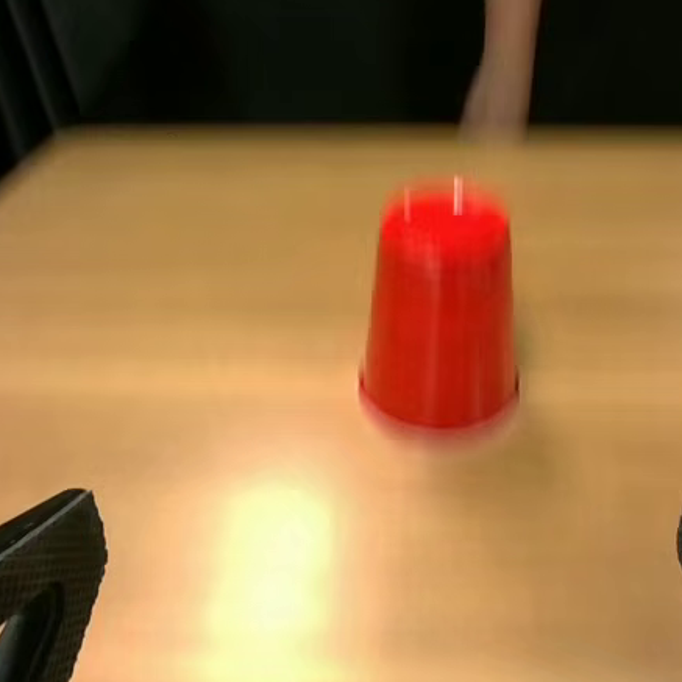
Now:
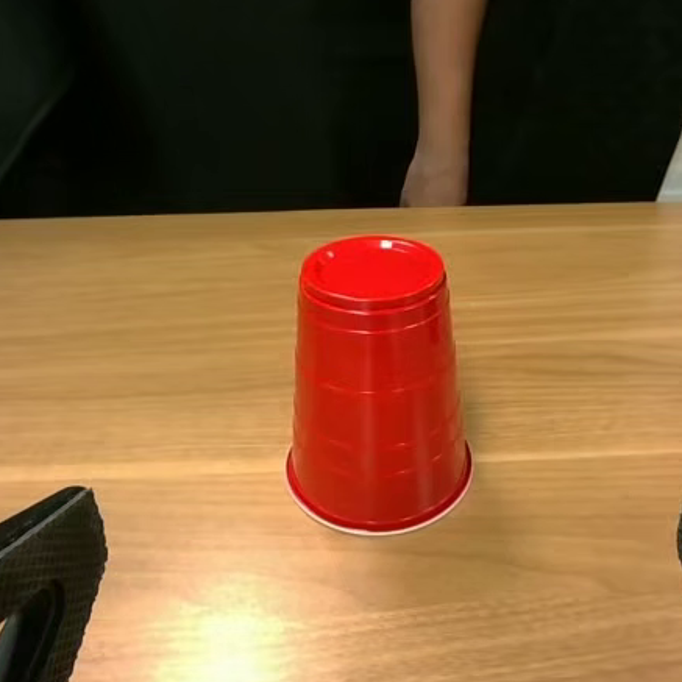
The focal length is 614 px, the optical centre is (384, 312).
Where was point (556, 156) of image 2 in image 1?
[627, 84]
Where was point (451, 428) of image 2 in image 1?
[505, 357]
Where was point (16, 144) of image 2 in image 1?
[97, 55]
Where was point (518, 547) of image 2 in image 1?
[556, 462]
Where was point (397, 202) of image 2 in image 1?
[458, 118]
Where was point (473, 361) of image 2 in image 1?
[529, 292]
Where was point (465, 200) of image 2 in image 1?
[527, 119]
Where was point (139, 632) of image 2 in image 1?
[237, 506]
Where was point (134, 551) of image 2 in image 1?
[229, 441]
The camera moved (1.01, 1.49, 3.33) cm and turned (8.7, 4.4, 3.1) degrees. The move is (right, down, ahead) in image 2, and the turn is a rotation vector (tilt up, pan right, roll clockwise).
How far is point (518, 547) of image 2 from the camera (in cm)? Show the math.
Same point in image 1: (556, 462)
Lens distortion: small
Corrected for the turn = (556, 462) rotated by (-8.7, -4.4, -3.1) degrees = (524, 553)
Shift in x = 524 − 518 = 6 px, too small to triangulate
Estimated depth ≈ 27.2 cm
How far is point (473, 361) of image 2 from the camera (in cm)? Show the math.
Same point in image 1: (529, 292)
Lens distortion: small
Corrected for the turn = (529, 292) rotated by (-8.7, -4.4, -3.1) degrees = (482, 379)
Shift in y = 379 − 361 = 18 px
Pixels from centre = 379 − 312 = 67 px
Depth = (focal length × move down − pixels from centre × move ahead) / shift = (614 × 1.49 − 67 × 3.33) / 18 = (914.86 − 223.11) / 18 = 691.75 / 18 = 38.4 cm
